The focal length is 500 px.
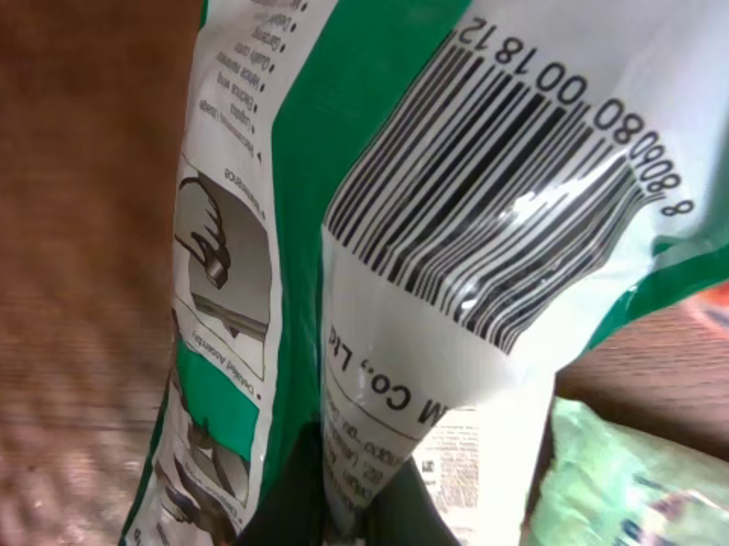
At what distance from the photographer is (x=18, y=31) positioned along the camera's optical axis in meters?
0.199

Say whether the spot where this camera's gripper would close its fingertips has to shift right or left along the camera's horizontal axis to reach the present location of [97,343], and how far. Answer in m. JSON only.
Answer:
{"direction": "left", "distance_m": 0.116}

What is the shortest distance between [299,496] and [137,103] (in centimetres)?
19.1

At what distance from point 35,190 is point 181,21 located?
98 mm

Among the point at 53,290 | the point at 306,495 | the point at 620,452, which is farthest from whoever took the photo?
the point at 53,290

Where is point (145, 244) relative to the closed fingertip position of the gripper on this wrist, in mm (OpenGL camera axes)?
(-90, 46, -116)

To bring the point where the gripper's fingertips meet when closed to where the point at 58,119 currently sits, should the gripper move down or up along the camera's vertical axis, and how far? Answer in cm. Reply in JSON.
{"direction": "up", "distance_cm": 10.1}

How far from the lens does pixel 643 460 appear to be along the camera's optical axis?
190mm

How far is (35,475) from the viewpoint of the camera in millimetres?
232

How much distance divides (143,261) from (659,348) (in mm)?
219

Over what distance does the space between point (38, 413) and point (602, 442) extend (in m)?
0.249

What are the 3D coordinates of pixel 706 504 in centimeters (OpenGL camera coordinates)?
(12.6, -8.5, -18.7)

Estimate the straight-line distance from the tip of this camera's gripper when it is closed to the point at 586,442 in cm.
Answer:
13.8

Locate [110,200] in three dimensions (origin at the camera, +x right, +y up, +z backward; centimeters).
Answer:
(-11.1, 3.2, -20.8)

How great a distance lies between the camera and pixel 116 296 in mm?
215

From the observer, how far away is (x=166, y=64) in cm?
19.8

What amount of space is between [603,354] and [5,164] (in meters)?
0.269

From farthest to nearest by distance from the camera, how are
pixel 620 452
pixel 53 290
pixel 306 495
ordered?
1. pixel 53 290
2. pixel 620 452
3. pixel 306 495

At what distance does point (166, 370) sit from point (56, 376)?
0.181 feet

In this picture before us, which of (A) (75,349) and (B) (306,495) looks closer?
(B) (306,495)

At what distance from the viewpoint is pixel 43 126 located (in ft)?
0.674

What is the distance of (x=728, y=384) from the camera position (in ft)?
0.669

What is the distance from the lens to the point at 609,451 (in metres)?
0.191

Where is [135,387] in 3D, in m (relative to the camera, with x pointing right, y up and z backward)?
(-0.106, -0.053, -0.221)

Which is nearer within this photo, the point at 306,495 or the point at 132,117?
the point at 306,495

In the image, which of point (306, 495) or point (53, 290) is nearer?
point (306, 495)

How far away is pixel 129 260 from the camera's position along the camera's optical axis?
0.695ft
